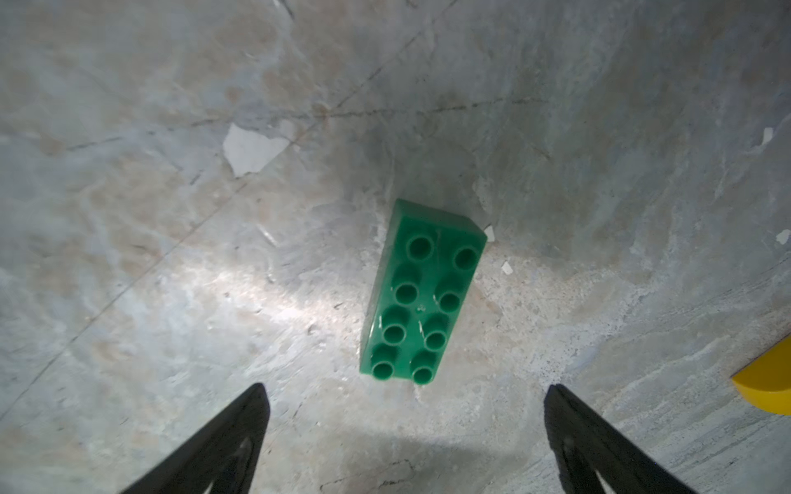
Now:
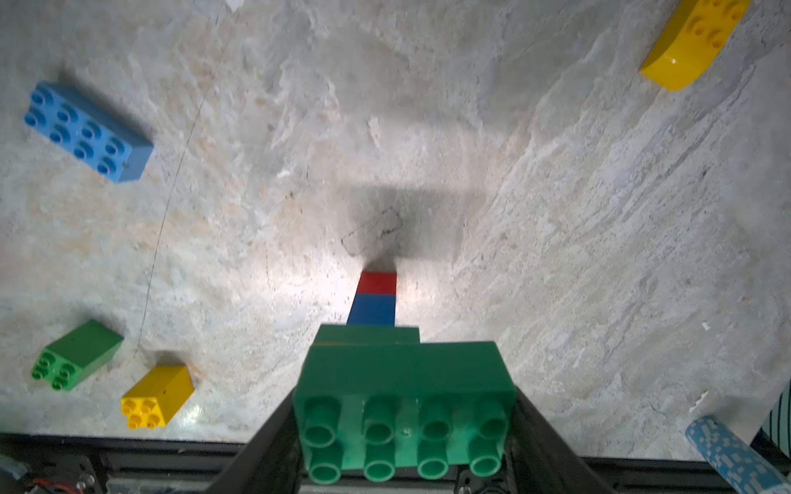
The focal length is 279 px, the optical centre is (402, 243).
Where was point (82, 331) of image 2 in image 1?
out of view
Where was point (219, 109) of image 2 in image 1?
[158, 307]
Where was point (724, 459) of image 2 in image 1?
out of view
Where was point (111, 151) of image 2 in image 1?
out of view
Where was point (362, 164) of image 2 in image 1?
[386, 413]
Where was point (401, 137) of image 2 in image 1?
[454, 392]
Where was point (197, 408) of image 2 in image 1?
out of view
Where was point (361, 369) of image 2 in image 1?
moved
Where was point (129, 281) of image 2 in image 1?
out of view
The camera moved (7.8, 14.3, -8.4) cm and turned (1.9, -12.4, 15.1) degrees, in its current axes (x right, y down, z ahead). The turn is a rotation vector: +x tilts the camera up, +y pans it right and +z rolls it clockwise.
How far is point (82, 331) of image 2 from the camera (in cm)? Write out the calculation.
Same point in image 1: out of view, so can't triangulate
Depth ≈ 25.2 cm
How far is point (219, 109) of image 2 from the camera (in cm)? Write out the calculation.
Same point in image 1: (158, 307)
Lens distortion: small, but non-square pixels can throw off triangulation
Depth ≈ 20.9 cm
